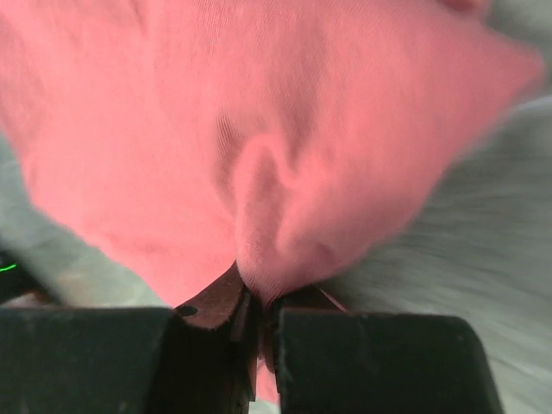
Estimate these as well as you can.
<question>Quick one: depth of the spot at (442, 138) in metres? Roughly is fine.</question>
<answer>approximately 0.10 meters</answer>
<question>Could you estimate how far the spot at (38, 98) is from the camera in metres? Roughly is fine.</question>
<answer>approximately 0.21 meters</answer>
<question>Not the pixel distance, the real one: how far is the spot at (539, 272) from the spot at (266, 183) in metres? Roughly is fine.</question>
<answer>approximately 0.10 meters</answer>
